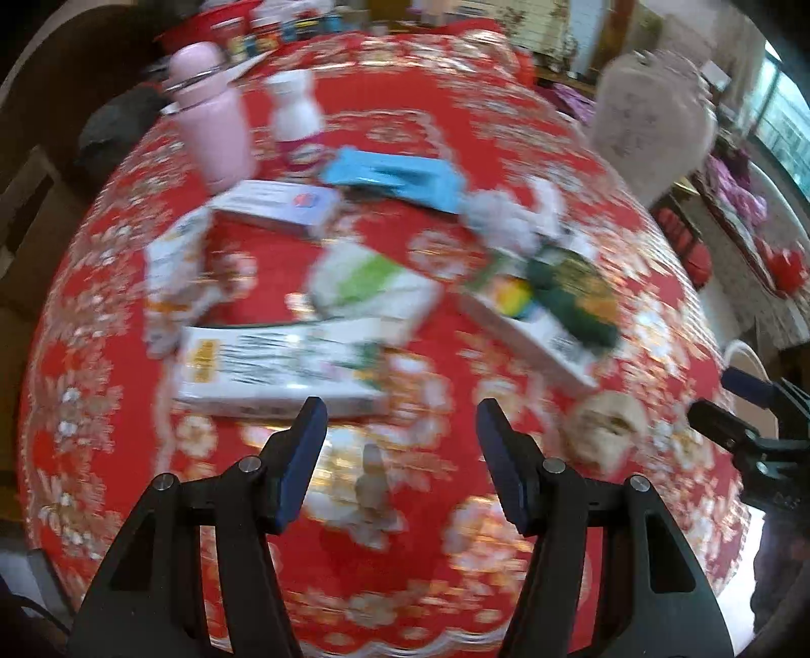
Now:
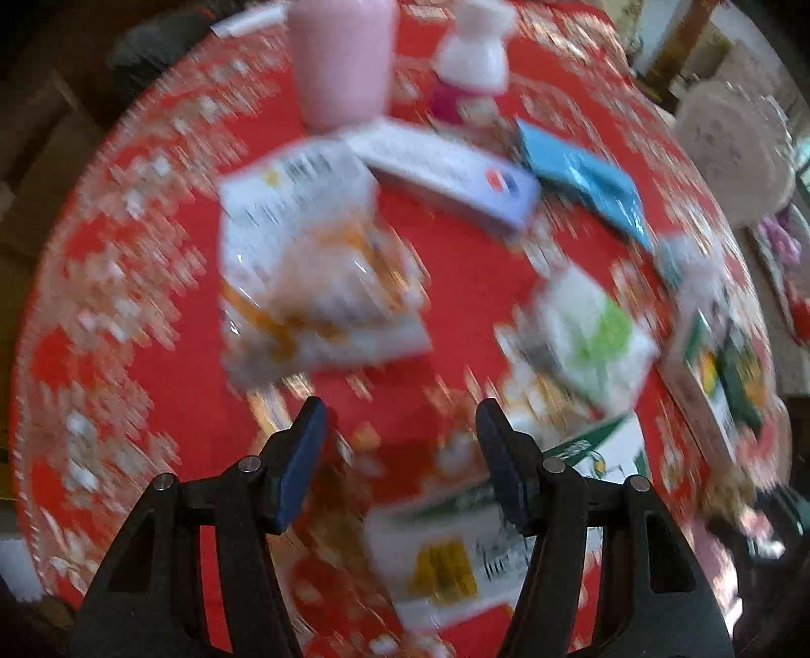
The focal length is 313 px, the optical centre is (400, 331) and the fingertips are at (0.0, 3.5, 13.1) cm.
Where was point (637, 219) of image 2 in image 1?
[441, 193]
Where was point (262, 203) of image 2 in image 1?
[168, 249]
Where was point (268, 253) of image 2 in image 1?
[168, 276]
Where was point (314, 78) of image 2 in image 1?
[197, 162]
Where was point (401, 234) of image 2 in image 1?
[245, 250]
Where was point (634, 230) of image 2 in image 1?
[438, 202]
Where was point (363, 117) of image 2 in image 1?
[234, 180]
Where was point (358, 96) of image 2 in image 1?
[227, 168]
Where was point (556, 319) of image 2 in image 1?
[322, 278]
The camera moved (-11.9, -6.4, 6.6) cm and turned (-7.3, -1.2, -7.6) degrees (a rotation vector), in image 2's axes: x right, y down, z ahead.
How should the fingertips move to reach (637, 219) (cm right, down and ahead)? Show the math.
Same point in image 1: (441, 193)
Lens distortion: too large to triangulate
Estimated depth ≈ 17.1 cm
Right of the camera ≈ 17.6 cm
Down from the camera ≈ -8.3 cm
Offset = (right, down, depth) − fingertips = (17.6, -8.3, 17.1) − (0.0, 3.5, 13.1) = (17.6, -11.8, 4.0) cm
Between the fingers? no
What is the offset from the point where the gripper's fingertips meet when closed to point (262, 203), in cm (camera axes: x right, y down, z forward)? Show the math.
Same point in image 1: (168, 249)
Lens distortion: too large to triangulate
Estimated depth ≈ 14.7 cm
Right of the camera ≈ -7.4 cm
Down from the camera ≈ -6.9 cm
Offset = (right, down, depth) − fingertips = (-7.4, -6.9, 14.7) − (0.0, 3.5, 13.1) = (-7.4, -10.4, 1.6) cm
Between the fingers? no
